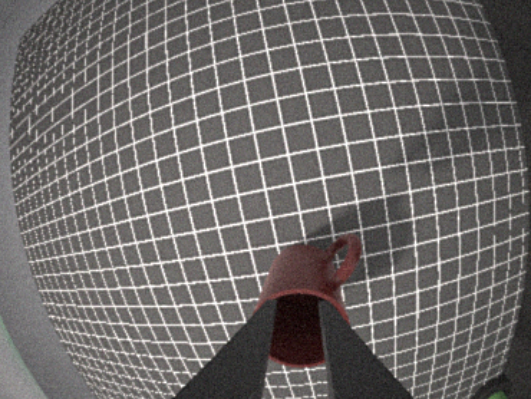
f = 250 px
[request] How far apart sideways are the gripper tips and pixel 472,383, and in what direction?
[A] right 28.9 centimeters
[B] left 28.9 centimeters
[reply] A
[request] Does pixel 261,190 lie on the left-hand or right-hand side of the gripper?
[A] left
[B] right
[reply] A
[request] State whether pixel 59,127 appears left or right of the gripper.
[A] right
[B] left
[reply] B
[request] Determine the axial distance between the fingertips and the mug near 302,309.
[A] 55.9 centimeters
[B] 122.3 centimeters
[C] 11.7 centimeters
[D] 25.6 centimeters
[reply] C
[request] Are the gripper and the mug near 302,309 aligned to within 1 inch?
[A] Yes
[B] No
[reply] B
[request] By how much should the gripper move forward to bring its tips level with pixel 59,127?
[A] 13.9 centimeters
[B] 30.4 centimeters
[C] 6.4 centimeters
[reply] A
